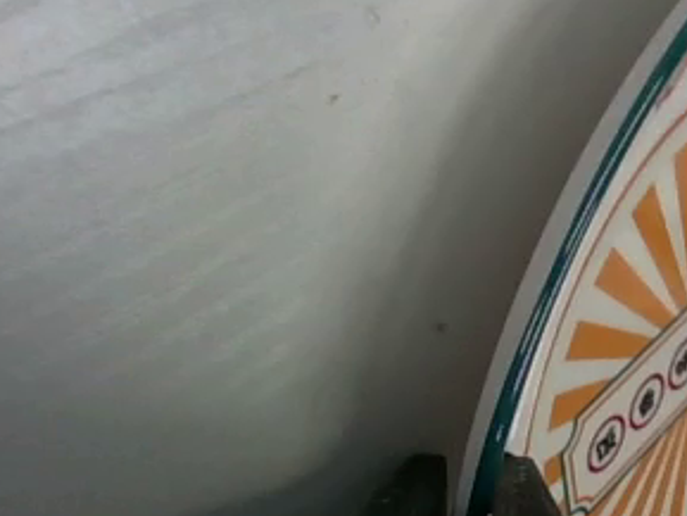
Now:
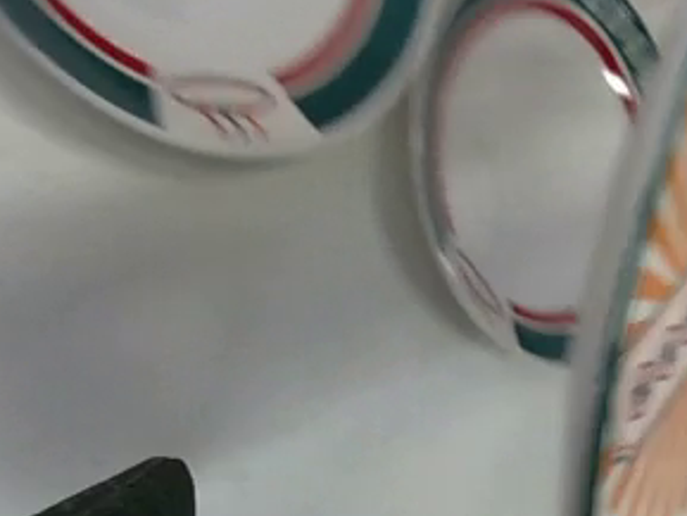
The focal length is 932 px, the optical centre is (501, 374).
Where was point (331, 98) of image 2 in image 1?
out of view
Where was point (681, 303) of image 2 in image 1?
moved
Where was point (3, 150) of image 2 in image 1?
out of view
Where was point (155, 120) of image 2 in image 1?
out of view
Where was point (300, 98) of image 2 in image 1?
out of view
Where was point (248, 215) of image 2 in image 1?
out of view
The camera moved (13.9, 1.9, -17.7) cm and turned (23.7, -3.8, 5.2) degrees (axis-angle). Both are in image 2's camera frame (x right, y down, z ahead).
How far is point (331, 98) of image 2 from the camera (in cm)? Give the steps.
Match in image 1: out of view, so can't triangulate
Depth by eye ~ 35.4 cm
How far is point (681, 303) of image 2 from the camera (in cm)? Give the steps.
Match in image 1: it moved, so can't triangulate
Depth by eye ~ 20.0 cm
